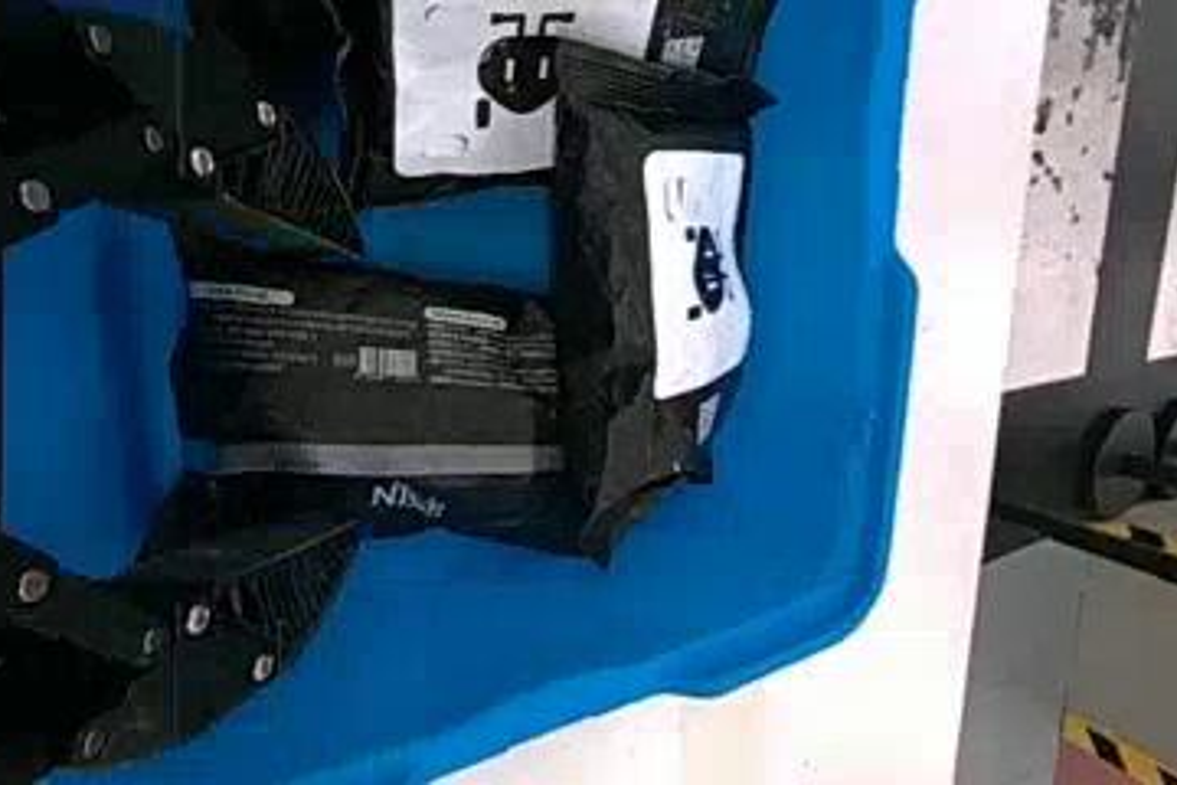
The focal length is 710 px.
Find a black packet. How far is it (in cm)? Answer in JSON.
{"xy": [655, 152], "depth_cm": 18.1}
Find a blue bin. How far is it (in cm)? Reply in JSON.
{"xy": [485, 642], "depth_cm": 19.9}
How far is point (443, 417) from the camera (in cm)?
18.7
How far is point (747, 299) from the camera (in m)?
0.230
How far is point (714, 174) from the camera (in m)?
0.203
